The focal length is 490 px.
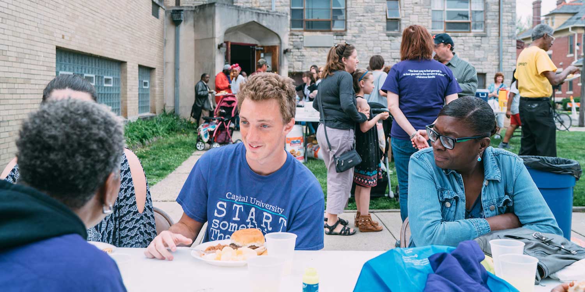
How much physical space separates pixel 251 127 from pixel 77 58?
1032 centimetres

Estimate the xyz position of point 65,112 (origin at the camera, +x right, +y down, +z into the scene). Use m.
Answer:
(-0.49, -0.07, 1.06)

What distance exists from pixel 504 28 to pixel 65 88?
23.8 m

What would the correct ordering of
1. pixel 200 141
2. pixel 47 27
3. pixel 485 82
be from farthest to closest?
1. pixel 485 82
2. pixel 200 141
3. pixel 47 27

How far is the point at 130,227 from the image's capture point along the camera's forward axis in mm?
2646

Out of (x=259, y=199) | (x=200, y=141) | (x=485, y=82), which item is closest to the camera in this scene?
(x=259, y=199)

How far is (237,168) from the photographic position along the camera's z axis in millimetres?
2645

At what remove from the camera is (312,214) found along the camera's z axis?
2.53 meters

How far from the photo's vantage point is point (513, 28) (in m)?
23.1

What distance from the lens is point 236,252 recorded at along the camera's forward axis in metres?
2.12

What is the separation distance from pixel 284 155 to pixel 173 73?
58.2 ft

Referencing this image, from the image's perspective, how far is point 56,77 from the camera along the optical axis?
2844mm

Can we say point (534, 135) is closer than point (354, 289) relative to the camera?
No

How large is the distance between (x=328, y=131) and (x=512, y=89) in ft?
23.3

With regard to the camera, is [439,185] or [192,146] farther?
[192,146]

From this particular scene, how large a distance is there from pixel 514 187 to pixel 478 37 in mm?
22477

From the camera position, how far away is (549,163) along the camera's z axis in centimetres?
394

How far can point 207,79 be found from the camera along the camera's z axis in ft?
56.0

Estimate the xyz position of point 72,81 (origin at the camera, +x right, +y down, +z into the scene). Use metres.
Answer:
(-1.28, -0.37, 2.82)

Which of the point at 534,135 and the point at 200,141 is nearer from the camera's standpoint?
the point at 534,135

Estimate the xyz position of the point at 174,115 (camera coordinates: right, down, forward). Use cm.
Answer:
(-465, -122, 1909)

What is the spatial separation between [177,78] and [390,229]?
15.2 m

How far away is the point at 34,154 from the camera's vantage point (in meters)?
1.04
